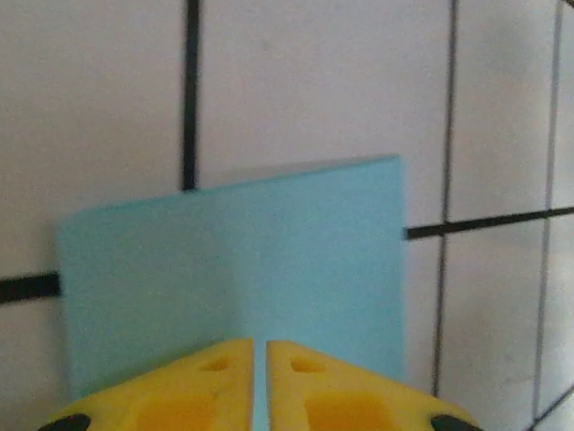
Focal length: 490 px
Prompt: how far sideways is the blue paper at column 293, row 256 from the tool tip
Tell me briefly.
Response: Looks like 0.8 cm right.

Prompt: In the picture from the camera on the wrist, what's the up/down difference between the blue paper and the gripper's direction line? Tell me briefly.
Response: About 0.8 cm up.

